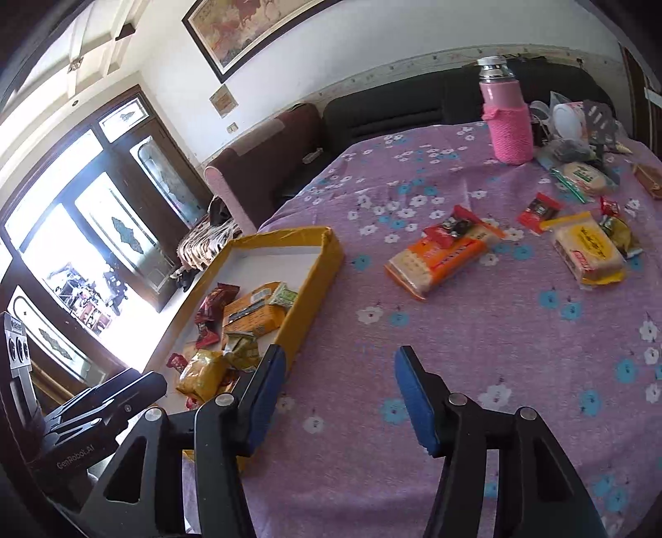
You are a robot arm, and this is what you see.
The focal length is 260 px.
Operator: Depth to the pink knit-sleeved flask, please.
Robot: 26.3 cm
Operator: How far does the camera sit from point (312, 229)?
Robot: 34.5 cm
